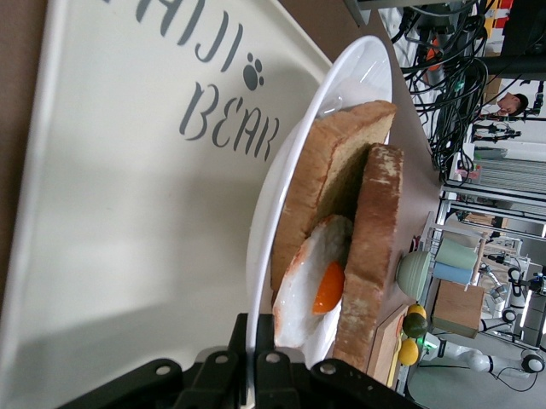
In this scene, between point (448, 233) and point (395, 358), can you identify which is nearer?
point (395, 358)

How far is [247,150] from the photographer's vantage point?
0.20 meters

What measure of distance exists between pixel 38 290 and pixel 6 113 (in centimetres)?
5.9

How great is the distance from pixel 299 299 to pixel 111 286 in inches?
3.50

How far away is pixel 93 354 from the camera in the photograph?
13.7 cm

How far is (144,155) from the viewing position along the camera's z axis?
13.9cm

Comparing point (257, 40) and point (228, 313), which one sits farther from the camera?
point (228, 313)

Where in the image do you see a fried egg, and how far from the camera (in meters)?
(314, 286), 0.180 meters

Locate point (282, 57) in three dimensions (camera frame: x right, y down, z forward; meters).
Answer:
(0.004, -0.095, 0.208)

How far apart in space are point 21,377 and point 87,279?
3.7 centimetres

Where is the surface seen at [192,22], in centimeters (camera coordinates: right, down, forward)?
(-3.7, -8.3, 14.6)

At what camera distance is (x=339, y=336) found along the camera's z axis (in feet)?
0.59

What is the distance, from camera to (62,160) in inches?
4.41

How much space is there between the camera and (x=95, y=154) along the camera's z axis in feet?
0.40

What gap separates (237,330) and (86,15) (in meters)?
0.13

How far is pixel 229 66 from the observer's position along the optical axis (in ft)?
0.56

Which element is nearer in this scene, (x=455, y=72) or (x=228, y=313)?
(x=228, y=313)

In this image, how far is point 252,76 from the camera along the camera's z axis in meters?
0.19
